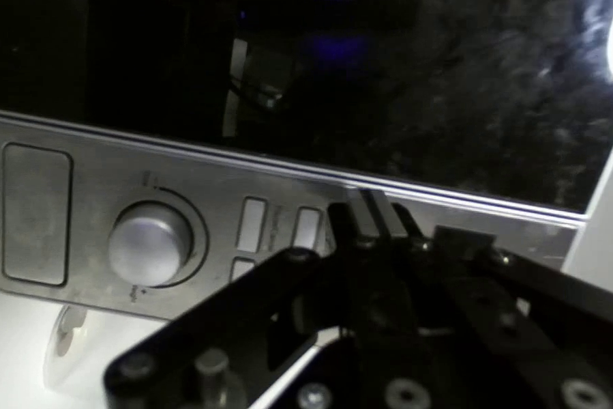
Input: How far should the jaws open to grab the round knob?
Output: It measures about 3.0 centimetres.
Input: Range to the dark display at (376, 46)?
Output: 17.8 centimetres.
